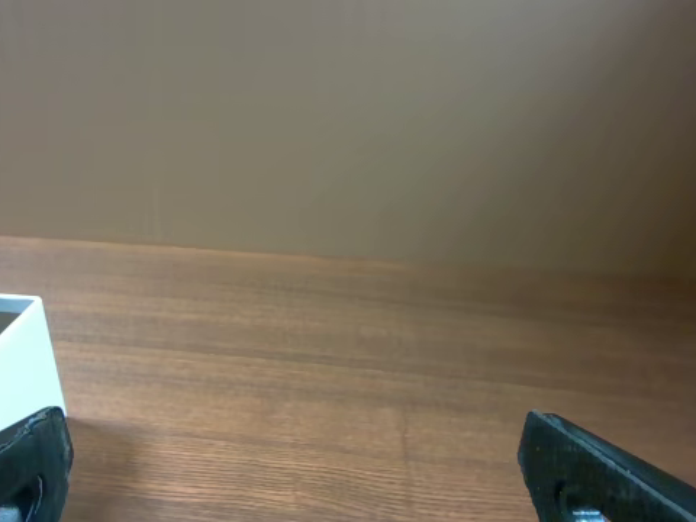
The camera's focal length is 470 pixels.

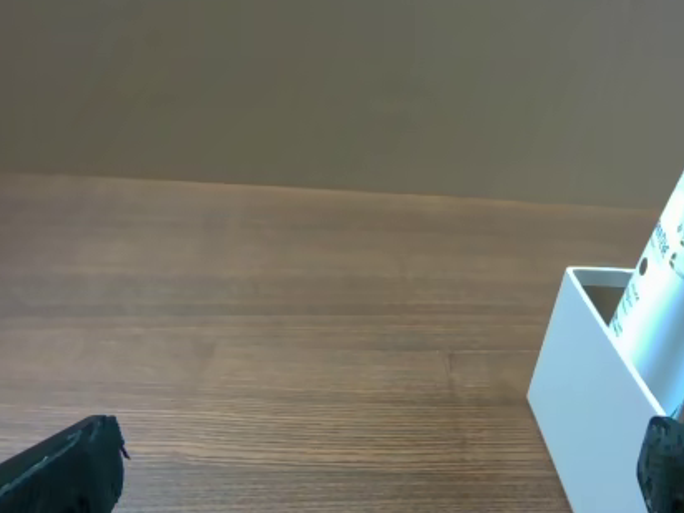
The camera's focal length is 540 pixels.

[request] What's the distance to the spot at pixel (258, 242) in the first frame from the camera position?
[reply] 62.6 centimeters.
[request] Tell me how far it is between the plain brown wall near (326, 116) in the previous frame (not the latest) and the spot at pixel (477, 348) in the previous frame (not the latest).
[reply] Just about 31.1 centimeters.
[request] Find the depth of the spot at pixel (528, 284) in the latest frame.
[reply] It's about 46.6 centimeters away.
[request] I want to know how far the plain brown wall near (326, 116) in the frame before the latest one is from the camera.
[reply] 55.8 centimeters, roughly.
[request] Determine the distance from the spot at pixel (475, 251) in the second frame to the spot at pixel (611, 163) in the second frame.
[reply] Straight line: 22.6 centimeters.
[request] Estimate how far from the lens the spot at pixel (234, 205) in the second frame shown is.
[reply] Approximately 57.5 centimeters.
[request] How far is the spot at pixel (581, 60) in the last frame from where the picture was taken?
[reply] 54.0 centimeters, roughly.
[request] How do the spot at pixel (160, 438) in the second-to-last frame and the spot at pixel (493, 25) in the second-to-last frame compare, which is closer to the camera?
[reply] It's the spot at pixel (160, 438) in the second-to-last frame.
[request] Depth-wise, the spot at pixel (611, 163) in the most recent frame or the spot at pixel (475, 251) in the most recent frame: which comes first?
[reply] The closer one is the spot at pixel (475, 251) in the most recent frame.
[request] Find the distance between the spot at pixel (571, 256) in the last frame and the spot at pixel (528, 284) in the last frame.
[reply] That's roughly 8.0 centimeters.
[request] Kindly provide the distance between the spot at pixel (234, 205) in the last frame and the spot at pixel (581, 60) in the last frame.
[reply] Somewhere around 39.3 centimeters.
